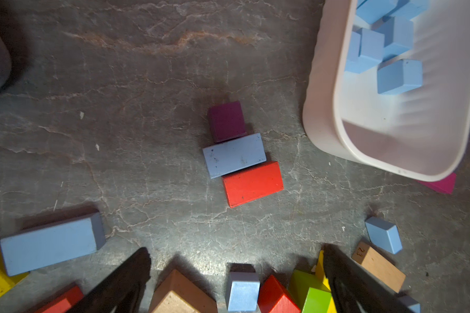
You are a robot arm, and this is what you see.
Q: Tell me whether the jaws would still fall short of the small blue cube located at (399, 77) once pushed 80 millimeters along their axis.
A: yes
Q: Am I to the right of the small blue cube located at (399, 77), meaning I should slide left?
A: no
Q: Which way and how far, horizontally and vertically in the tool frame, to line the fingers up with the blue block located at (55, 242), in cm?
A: Aligning the claw with the blue block located at (55, 242) in the tool frame takes 14.5 centimeters left and 3.4 centimeters down.
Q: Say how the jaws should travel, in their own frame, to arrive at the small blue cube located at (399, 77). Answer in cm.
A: Move 19.0 centimeters right, 7.1 centimeters up and 15.9 centimeters forward.
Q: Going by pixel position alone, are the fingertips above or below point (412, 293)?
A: In the picture, the fingertips are above point (412, 293).
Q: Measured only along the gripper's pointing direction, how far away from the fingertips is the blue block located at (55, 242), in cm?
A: Something like 3.3 centimeters.
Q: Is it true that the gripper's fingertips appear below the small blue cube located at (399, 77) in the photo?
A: Yes.
